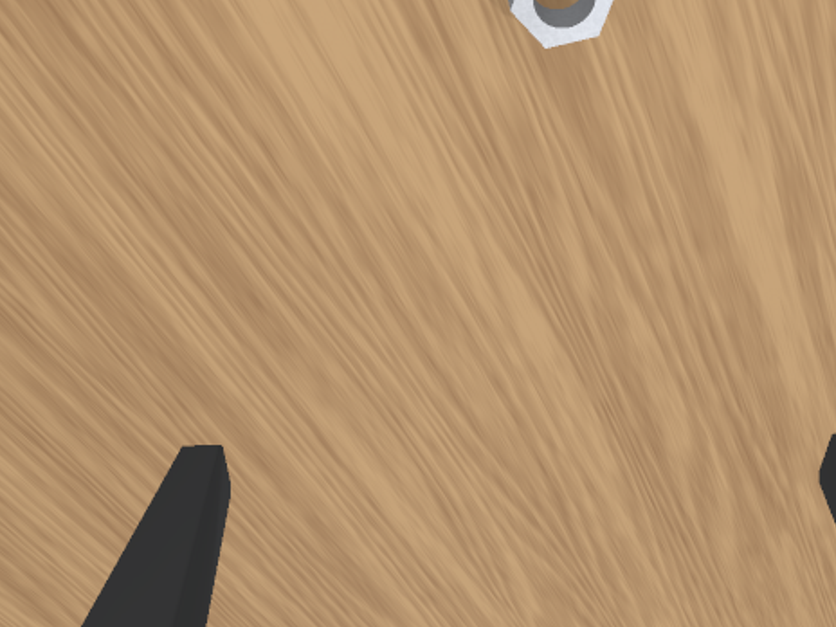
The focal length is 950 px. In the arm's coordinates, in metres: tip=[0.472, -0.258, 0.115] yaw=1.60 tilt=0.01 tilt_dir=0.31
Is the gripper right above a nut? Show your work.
Nut: at (575, 15)
Spot straight below the gripper: (482, 72)
Gap right in the picture ≈ 0.019 m
Gap up in the picture ≈ 0.015 m
Picture right, in the arm's axes = (cos(yaw), sin(yaw)) = (cos(1.60), sin(1.60)) = (-0.029, 1.000)
Picture up, in the arm's axes = (-sin(yaw), cos(yaw)) = (-1.000, -0.029)
Move = gap right × picture right + gap up × picture up = 0.019 × (-0.029, 1.000) + 0.015 × (-1.000, -0.029) = (-0.016, 0.019) m
New position = tip + move = (0.472, -0.258) + (-0.016, 0.019) = (0.456, -0.239) m
Length of the move = √((-0.016)² + 0.019²) = 0.025 m
Lined up (within 0.02 m)? 0.025 ≥ 0.02, so no
